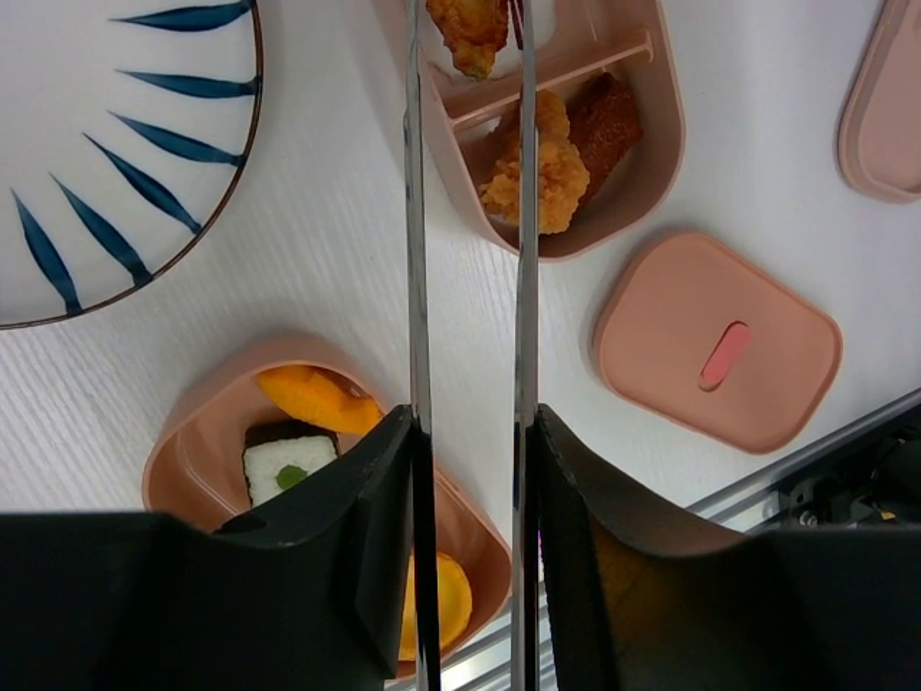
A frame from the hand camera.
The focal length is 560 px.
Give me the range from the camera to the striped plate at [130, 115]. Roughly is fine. 8 inches
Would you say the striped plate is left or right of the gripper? left
